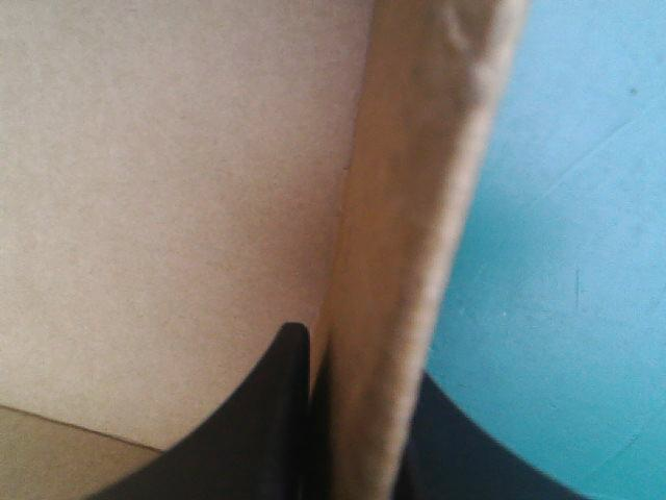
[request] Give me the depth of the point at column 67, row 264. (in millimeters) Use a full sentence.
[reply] The distance from the camera to the point at column 67, row 264 is 165 millimeters.
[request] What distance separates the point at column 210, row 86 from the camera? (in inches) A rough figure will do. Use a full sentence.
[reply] Looking through the camera, the point at column 210, row 86 is about 6 inches away.
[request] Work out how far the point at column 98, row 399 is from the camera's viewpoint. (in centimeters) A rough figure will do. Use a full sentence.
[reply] Looking through the camera, the point at column 98, row 399 is about 18 centimeters away.
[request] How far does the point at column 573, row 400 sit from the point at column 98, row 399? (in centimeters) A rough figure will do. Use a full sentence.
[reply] Taking depth into account, the point at column 98, row 399 and the point at column 573, row 400 are 15 centimeters apart.
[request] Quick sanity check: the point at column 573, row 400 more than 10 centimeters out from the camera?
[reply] Yes
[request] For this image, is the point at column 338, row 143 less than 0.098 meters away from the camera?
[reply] No
